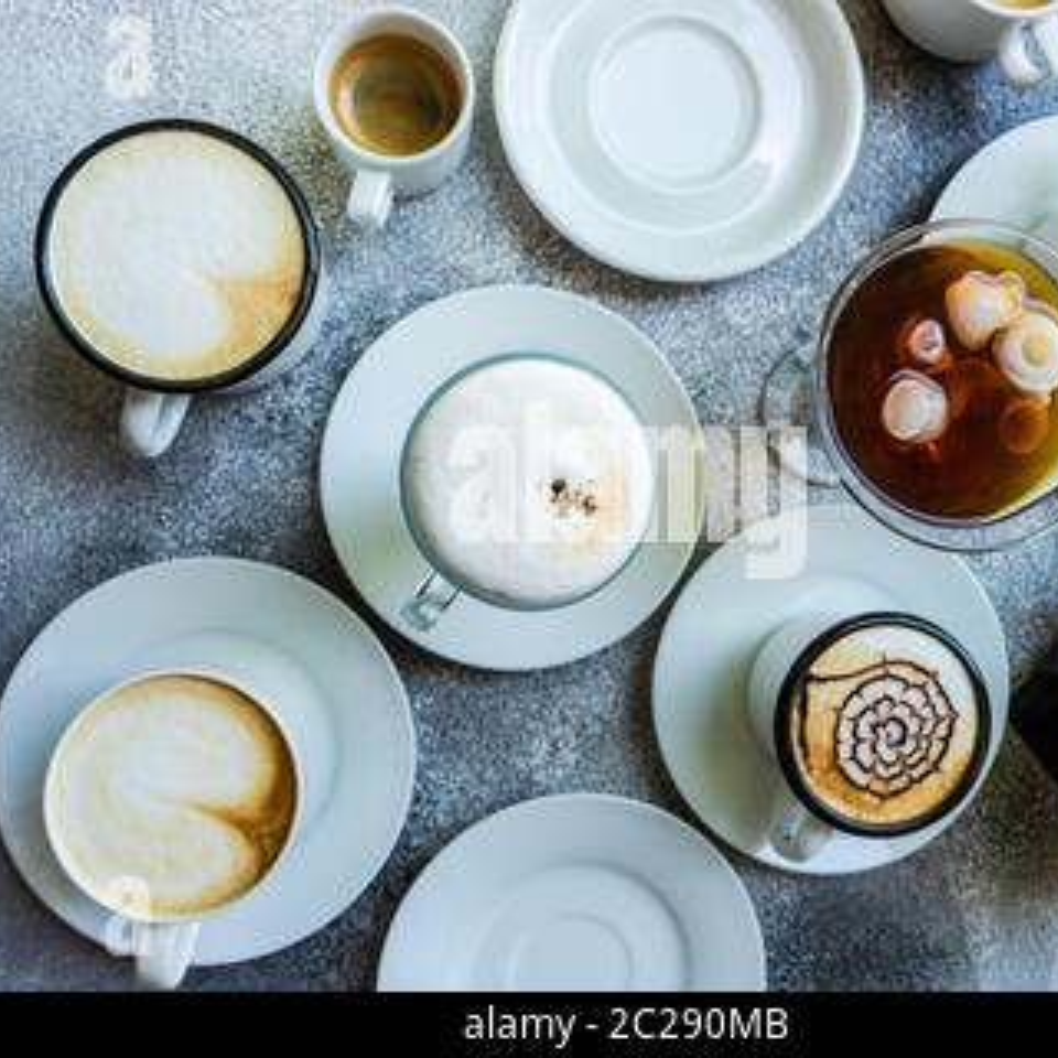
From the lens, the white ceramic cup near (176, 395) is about 75.6 centimetres away.
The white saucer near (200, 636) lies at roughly 77.6 centimetres from the camera.
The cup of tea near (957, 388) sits 74.5 centimetres from the camera.
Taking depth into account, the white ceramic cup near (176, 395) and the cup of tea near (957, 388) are 27.0 centimetres apart.
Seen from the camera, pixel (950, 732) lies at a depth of 76.8 centimetres.
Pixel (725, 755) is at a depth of 80.0 centimetres.
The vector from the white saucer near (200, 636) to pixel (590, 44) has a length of 26.0 centimetres.
